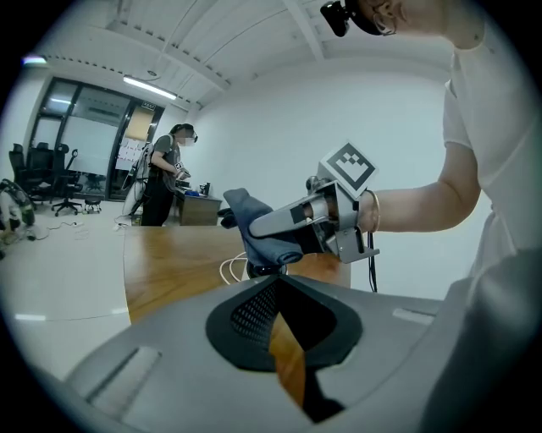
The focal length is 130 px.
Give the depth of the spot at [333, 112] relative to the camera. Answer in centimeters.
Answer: 90.5 centimeters
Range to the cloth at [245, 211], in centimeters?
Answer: 17.6 centimeters
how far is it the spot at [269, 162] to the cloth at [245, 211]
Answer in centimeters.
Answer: 117.5 centimeters
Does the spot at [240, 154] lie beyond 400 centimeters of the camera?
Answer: nope
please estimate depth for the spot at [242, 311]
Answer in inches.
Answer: 2.5 inches
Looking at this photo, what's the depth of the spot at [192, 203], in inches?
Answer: 49.4 inches
